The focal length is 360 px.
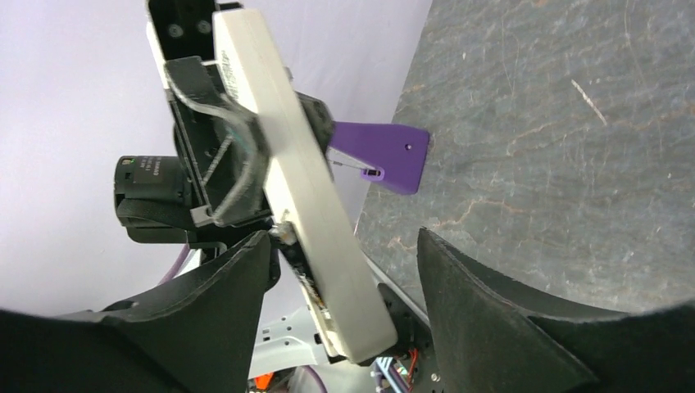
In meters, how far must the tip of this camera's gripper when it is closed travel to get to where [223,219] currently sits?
0.070

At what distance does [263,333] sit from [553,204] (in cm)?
36.6

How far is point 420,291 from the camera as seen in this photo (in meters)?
0.525

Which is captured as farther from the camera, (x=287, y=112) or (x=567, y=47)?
(x=567, y=47)

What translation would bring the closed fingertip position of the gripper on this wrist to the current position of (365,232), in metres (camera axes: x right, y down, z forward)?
(0.041, 0.051, 0.544)

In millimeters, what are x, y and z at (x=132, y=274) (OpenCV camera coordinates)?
(-395, 144, 651)

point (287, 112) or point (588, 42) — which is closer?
point (287, 112)

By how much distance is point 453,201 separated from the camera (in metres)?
0.504

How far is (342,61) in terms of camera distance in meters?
0.683

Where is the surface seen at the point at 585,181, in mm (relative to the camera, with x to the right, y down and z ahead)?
(238, -16, 348)

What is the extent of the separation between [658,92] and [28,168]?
806 millimetres

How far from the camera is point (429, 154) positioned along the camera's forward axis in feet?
1.882

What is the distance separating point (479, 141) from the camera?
482 mm

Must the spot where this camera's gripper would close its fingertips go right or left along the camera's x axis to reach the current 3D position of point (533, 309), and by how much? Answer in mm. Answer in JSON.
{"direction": "right", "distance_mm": 37}

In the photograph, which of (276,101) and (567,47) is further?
(567,47)

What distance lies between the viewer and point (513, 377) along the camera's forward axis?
0.213ft

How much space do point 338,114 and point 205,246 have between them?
47.5cm

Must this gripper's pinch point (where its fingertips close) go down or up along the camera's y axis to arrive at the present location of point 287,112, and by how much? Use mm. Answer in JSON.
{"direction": "up", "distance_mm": 50}

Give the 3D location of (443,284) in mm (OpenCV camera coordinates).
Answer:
(30, 27, 108)

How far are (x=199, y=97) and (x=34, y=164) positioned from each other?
55.1 centimetres

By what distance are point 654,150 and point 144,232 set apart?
432 millimetres

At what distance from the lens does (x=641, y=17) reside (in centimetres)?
33.5

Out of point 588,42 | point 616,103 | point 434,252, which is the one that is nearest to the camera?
point 434,252

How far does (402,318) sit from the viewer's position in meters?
0.514

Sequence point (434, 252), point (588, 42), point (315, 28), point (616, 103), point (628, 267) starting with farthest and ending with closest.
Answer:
point (315, 28) > point (588, 42) > point (616, 103) > point (628, 267) > point (434, 252)

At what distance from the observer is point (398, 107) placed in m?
0.685

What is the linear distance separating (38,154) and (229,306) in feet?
2.096
